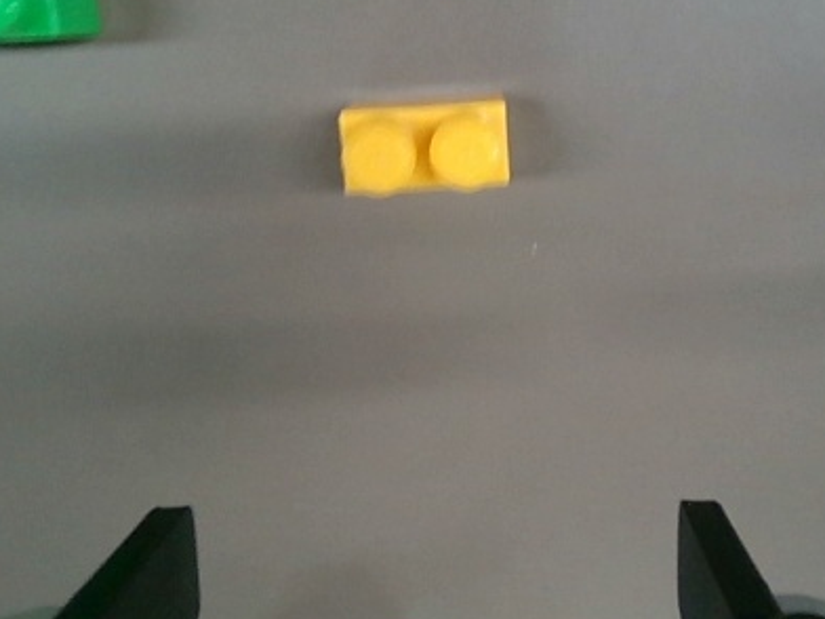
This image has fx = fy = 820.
depth reading for the yellow block seen at (417, 148)	31 centimetres.
the yellow block seen at (417, 148) maximum length	6 centimetres.
width across the yellow block seen at (417, 148)	3 centimetres.
